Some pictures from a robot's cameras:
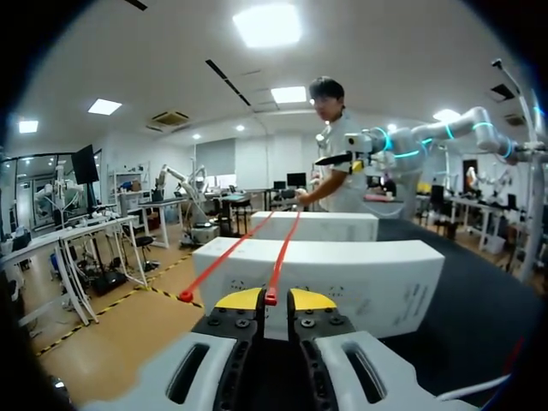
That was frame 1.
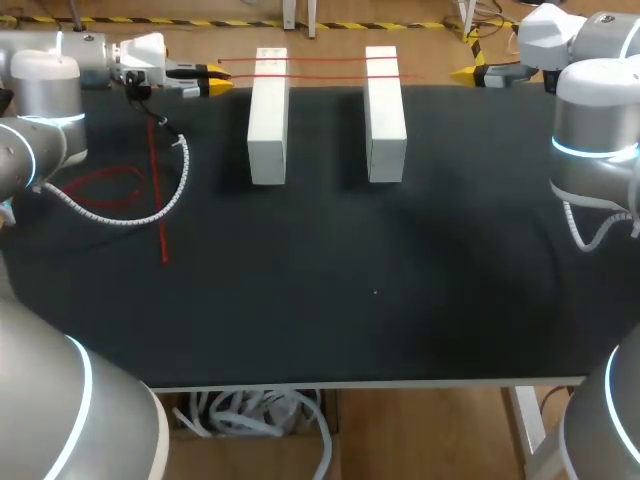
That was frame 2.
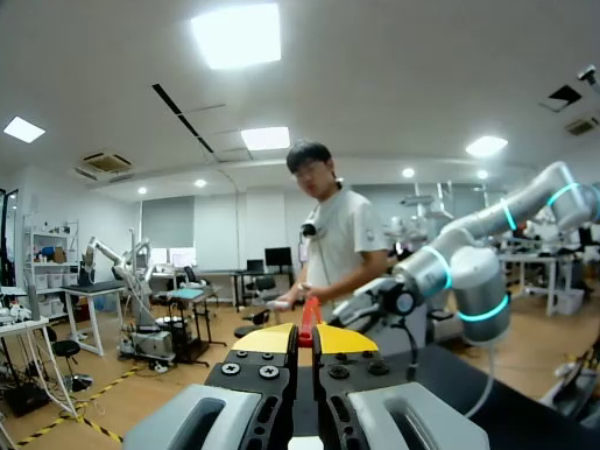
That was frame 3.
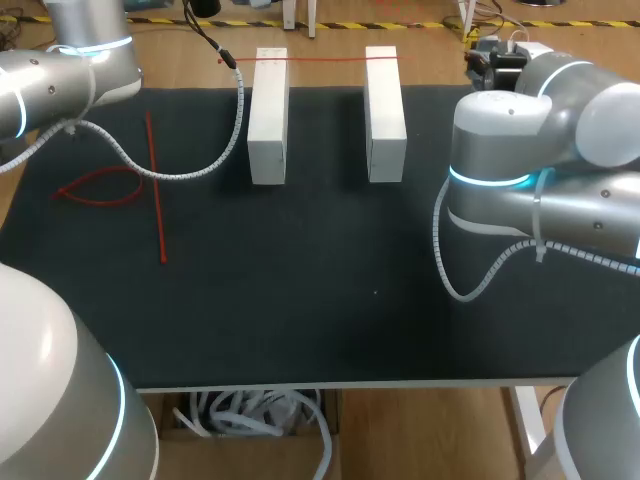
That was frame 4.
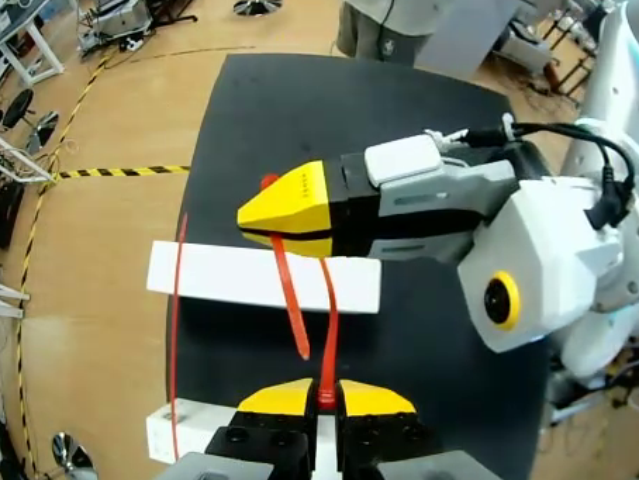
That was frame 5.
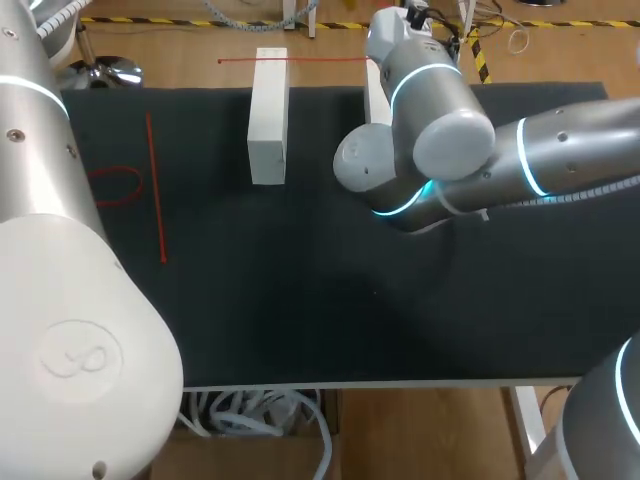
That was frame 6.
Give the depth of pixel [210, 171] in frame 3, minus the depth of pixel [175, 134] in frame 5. 2.54 metres
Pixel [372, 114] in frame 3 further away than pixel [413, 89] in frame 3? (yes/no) yes
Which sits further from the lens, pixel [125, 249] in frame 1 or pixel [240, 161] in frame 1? pixel [240, 161] in frame 1
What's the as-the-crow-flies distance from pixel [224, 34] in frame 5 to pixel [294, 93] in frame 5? 1.66 metres
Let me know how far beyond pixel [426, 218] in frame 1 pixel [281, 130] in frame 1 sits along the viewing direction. 2.36 metres
